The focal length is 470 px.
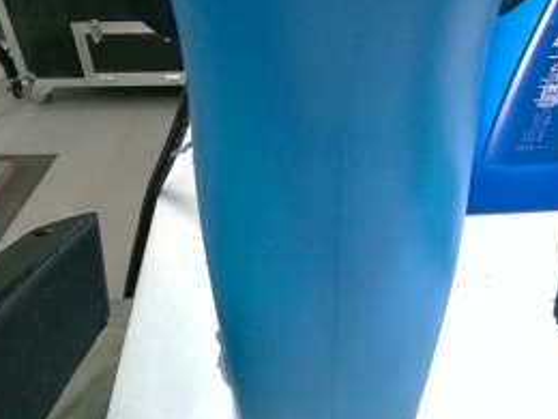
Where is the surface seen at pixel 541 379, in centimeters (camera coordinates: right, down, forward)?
(13.7, 8.8, 24.0)

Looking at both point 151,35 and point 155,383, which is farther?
point 151,35

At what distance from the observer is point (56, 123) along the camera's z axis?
182.1cm

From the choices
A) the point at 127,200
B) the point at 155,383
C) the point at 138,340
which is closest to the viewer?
the point at 155,383

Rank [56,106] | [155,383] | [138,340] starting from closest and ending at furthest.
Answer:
1. [155,383]
2. [138,340]
3. [56,106]

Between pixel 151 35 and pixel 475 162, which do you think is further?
pixel 151 35

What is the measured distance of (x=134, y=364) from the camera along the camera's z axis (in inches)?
9.94

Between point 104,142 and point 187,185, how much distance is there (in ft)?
4.752

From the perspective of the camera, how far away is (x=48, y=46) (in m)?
1.739

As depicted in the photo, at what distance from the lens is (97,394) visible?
1.019ft

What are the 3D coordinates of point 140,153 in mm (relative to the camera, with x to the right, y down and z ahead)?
(-485, -197, 1646)

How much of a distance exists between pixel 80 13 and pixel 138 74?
10.99 inches

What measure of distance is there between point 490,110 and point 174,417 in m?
0.254

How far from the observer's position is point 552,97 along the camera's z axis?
0.286m

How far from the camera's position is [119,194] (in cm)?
146.2

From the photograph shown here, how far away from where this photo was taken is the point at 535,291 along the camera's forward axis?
0.939ft

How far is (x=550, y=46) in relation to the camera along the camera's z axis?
265 millimetres

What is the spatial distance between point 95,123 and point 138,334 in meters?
1.720

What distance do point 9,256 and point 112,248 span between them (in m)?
1.273

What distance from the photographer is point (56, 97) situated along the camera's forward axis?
2.000 m

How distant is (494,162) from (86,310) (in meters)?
0.298

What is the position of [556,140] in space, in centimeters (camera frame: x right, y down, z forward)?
(18.6, -4.6, 30.6)
